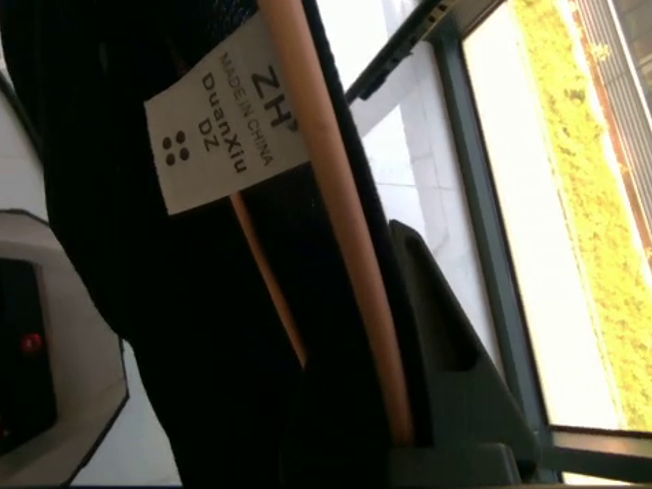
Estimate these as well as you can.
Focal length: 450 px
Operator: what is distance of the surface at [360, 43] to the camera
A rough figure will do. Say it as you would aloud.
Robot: One hundred eleven centimetres
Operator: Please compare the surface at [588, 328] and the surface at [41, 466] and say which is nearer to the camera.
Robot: The surface at [41, 466]
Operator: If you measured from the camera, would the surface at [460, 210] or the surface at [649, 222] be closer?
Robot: The surface at [460, 210]
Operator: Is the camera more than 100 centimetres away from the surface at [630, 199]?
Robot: Yep
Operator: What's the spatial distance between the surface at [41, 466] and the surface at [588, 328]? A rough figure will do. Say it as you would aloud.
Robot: Two hundred sixty-two centimetres
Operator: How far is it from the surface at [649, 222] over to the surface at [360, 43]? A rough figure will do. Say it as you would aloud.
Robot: Two hundred eight centimetres
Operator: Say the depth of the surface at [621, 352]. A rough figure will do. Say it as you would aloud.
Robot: Two hundred thirty-three centimetres
